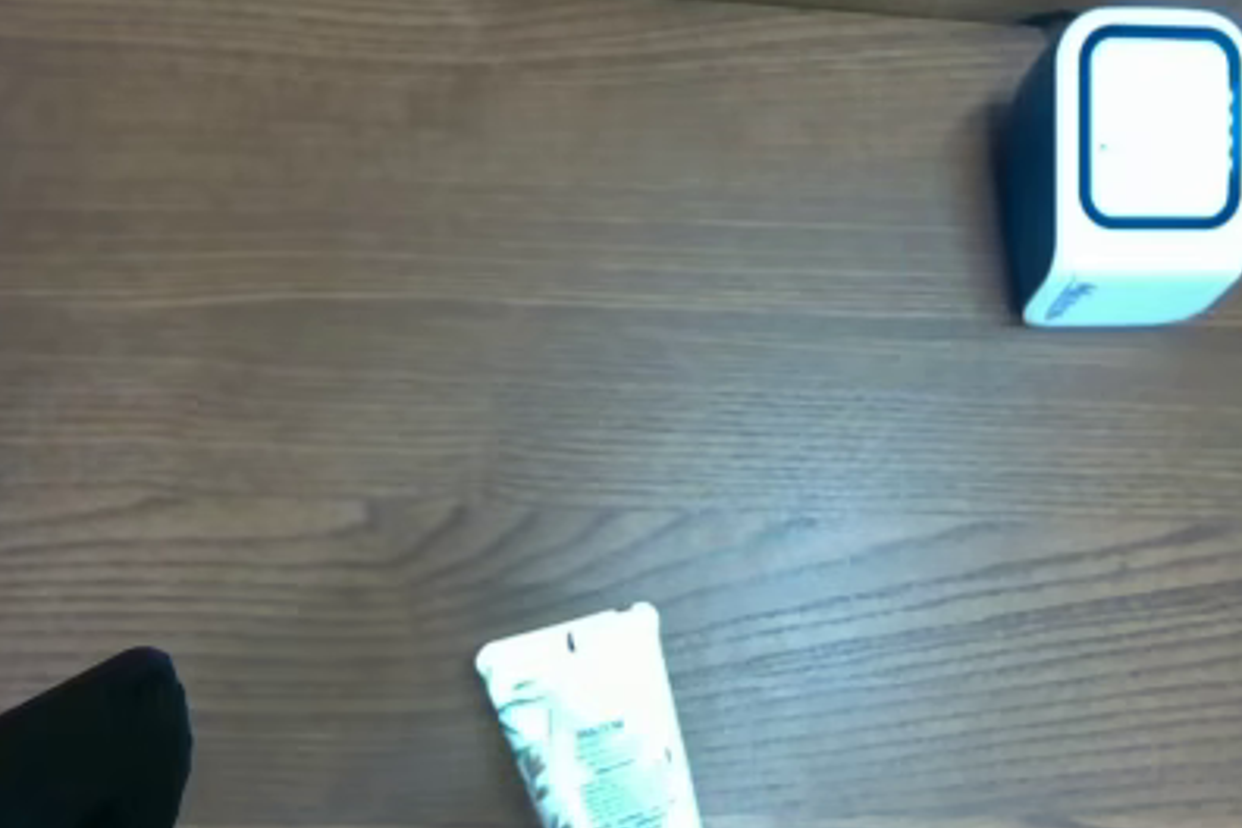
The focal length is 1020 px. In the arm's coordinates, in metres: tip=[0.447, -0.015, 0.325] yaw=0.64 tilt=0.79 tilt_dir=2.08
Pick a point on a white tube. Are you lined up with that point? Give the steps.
White tube: at (578, 685)
Where the gripper would land if lowered vertically: (599, 696)
Error right in the picture ≈ -0.008 m
Error up in the picture ≈ 0.005 m
Picture right, in the arm's axes = (cos(yaw), sin(yaw)) = (cos(0.64), sin(0.64)) = (0.802, 0.597)
Picture up, in the arm's axes = (-sin(yaw), cos(yaw)) = (-0.597, 0.802)
Move = error right × picture right + error up × picture up = -0.008 × (0.802, 0.597) + 0.005 × (-0.597, 0.802) = (-0.009, -0.001) m
Goal = tip + move = (0.447, -0.015) + (-0.009, -0.001) = (0.438, -0.016) m
Distance to move = √((-0.009)² + (-0.001)²) = 0.009 m
Lined up (within 0.02 m)? 0.009 < 0.02, so yes
